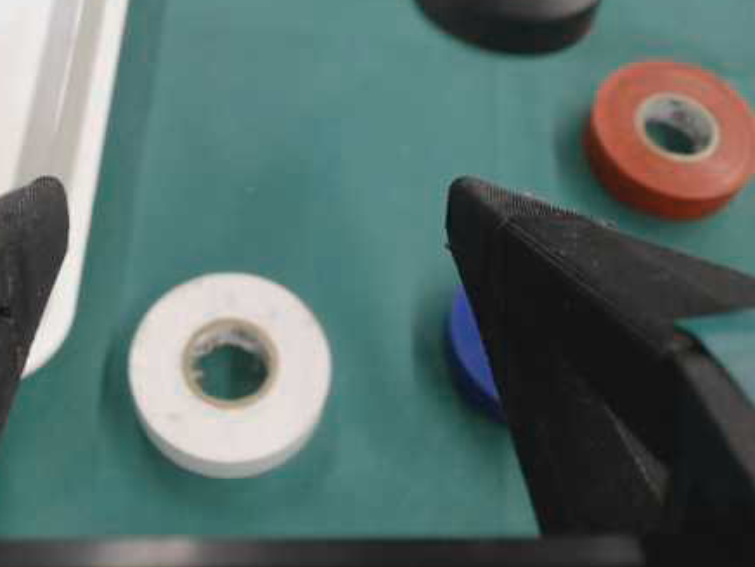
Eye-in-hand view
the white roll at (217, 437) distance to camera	40.0 cm
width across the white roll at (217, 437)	7.5 cm
